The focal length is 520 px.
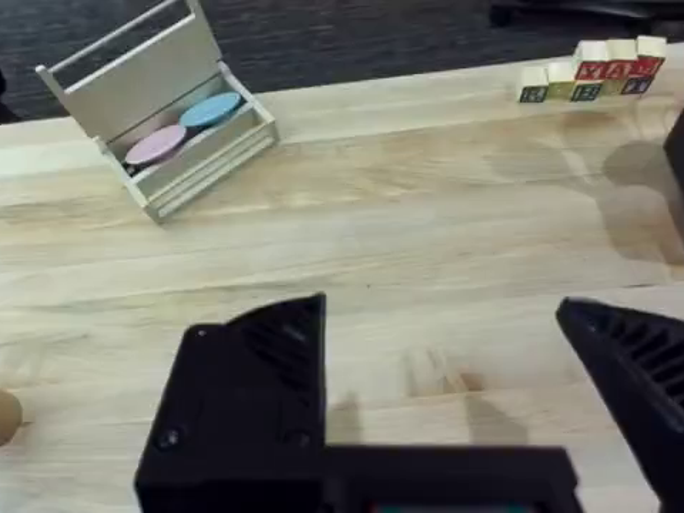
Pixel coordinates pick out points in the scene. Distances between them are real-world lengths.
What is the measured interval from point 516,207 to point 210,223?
353mm

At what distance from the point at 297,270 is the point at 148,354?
0.596 feet

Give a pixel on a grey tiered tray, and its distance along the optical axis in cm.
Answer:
(163, 114), 63.8 cm

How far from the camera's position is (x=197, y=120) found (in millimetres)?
614

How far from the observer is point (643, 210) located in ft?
1.89

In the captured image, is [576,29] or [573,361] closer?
[573,361]

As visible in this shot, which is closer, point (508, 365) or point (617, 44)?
point (508, 365)

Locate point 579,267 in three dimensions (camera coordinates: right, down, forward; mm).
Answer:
(250, 11, 554)

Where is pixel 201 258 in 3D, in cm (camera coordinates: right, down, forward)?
(-16.1, 0.3, 59.0)

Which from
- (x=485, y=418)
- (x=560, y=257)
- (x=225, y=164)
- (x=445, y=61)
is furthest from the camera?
(x=445, y=61)

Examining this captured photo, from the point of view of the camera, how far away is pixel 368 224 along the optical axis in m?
0.59

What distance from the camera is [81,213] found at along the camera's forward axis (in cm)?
62.9

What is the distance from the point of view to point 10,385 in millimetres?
542

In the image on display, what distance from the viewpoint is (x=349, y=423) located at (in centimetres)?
50.6

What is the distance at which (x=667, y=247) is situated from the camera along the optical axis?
0.56m

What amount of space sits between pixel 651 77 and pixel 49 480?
78.6 cm

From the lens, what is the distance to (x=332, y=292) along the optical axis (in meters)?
0.56

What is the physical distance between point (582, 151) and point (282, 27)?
153.7 cm
